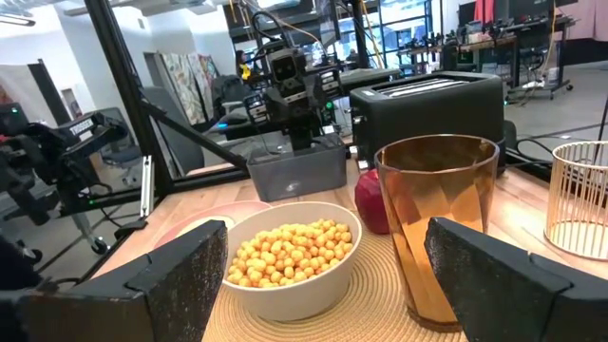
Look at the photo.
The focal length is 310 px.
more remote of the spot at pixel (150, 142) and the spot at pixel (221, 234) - the spot at pixel (150, 142)
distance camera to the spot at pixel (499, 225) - 39.7 cm
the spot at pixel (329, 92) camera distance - 57.7 cm
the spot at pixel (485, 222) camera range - 23.3 cm
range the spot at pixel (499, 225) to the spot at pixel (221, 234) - 41.5 cm
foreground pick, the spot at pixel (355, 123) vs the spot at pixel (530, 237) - the spot at pixel (530, 237)
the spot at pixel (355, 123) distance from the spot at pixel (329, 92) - 7.8 cm
